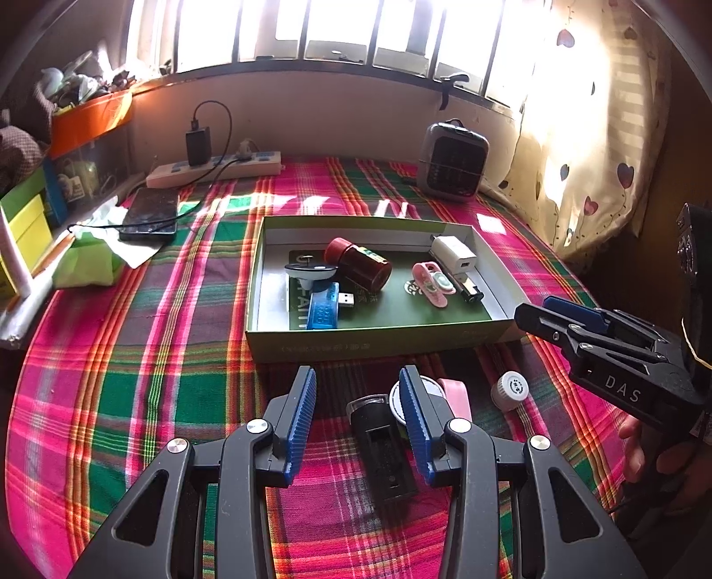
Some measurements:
From the camera's viewpoint, the farther of the red-capped brown bottle at <360, 265> and the black rectangular gadget at <382, 454> is the red-capped brown bottle.
The camera sees the blue USB stick at <325, 307> at a depth of 0.207 metres.
Between the green box at <338, 345> and the white charger at <454, 254>, the nearer to the camera turns out to be the green box.
From where the picture was taken, point <520, 217> is about 0.501 metres away.
Point <448, 266> is at a depth of 0.269 metres.
From the lens, the pink clip at <431, 283> is about 0.244 metres away.
The distance from the camera to point <143, 201> is 0.282 metres.
The vector from the white charger at <454, 254> to the pink clip at <431, 283> has a length of 0.045 metres.
